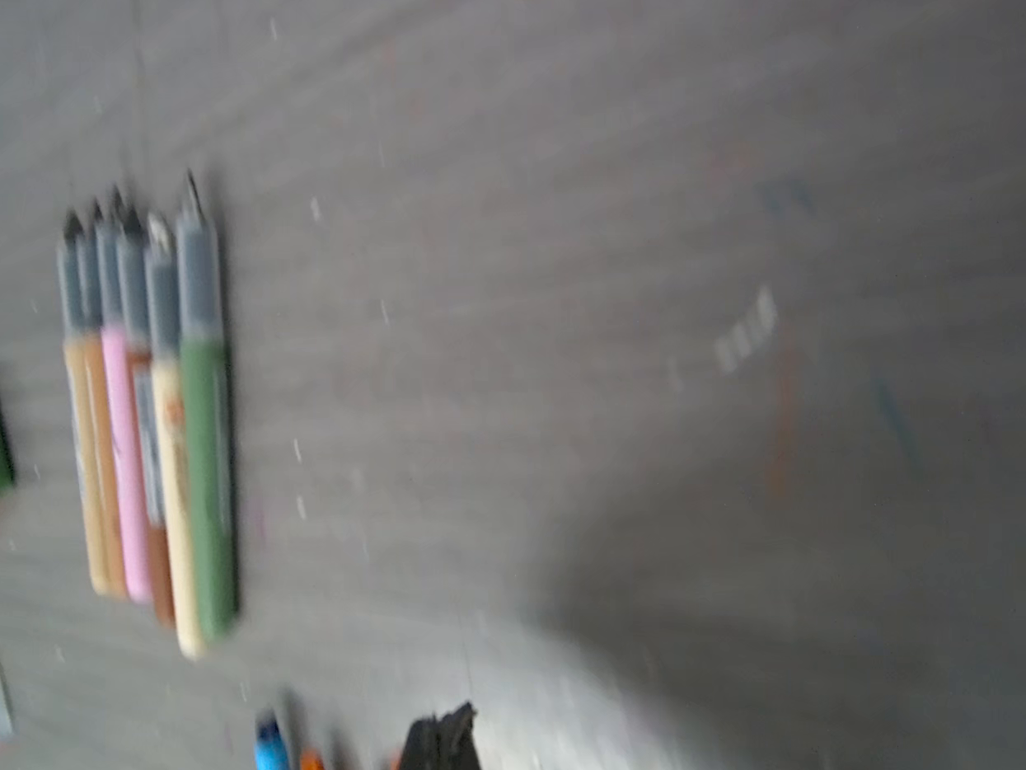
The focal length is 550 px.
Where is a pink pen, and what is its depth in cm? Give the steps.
Pixel: (120, 244)
Endpoints: (116, 191), (139, 603)
Apparent size = sqrt((139 - 116)**2 + (603 - 191)**2) = 413 px
Actual size ~ 12.8 cm
Distance = focal length * actual size / apparent size = 550 * 12.8 / 413 = 17.0 cm
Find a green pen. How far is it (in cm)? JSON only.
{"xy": [203, 350], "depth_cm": 15.5}
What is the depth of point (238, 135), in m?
0.154
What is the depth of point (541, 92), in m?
0.108
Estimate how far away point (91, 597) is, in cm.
21.1
